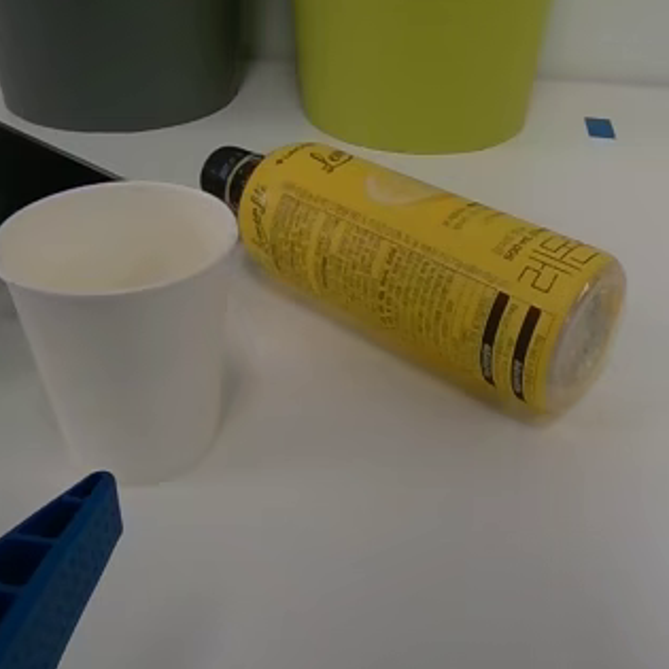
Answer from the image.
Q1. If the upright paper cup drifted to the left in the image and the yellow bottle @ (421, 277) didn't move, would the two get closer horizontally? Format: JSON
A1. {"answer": "no"}

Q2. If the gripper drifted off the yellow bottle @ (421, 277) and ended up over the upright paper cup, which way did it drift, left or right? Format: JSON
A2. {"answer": "left"}

